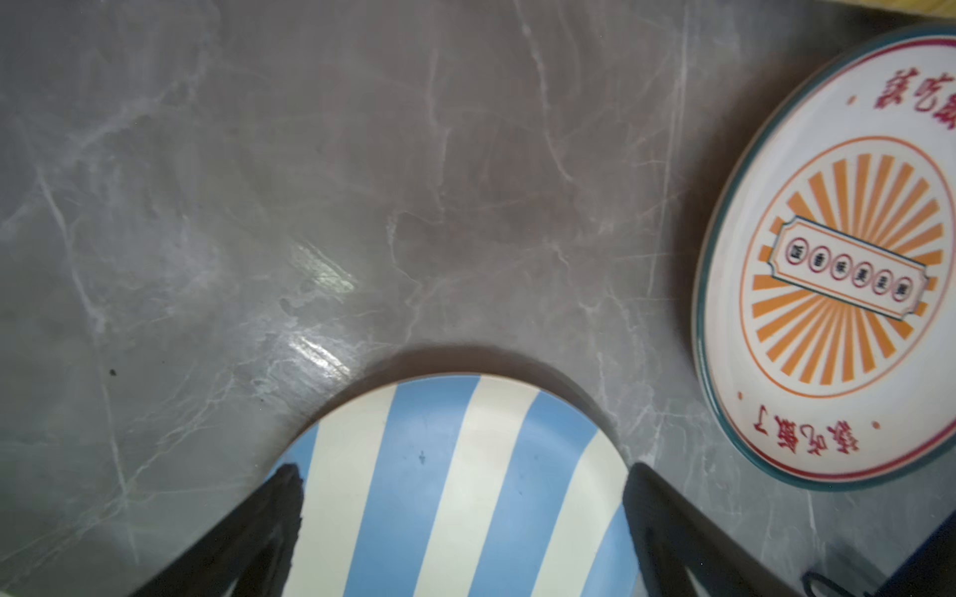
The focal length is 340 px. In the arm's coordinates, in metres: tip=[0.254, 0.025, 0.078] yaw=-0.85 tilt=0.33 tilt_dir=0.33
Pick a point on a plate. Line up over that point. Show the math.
Plate: pixel (824, 314)
Going straight down, the gripper lands at: (445, 390)
Offset right in the picture ≈ 0.198 m
Offset up in the picture ≈ 0.027 m
Picture right, in the arm's axes = (cos(yaw), sin(yaw)) = (cos(-0.85), sin(-0.85)) = (0.660, -0.751)
Picture up, in the arm's axes = (-sin(yaw), cos(yaw)) = (0.751, 0.660)
Move = offset right · picture right + offset up · picture up = 0.198 · (0.660, -0.751) + 0.027 · (0.751, 0.660) = (0.151, -0.131) m
Target = tip + move = (0.254, 0.025) + (0.151, -0.131) = (0.405, -0.106) m
Length of the move = √(0.151² + (-0.131)²) = 0.200 m
Lined up already (within 0.02 m)? 0.200 ≥ 0.02, so no
